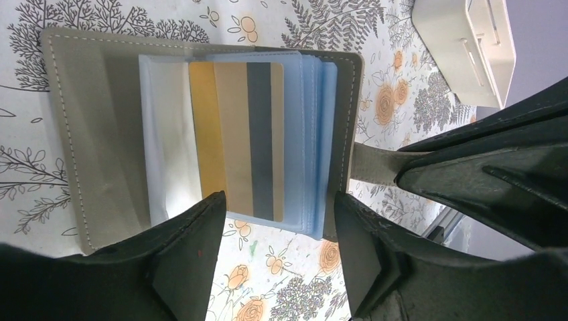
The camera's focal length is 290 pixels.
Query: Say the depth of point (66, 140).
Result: That's 0.130 metres.
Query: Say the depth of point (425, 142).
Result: That's 0.129 metres.
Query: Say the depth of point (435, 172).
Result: That's 0.125 metres.
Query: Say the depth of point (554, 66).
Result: That's 0.492 metres.
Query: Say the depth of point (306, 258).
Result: That's 0.266 metres.
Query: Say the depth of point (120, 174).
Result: That's 0.147 metres.
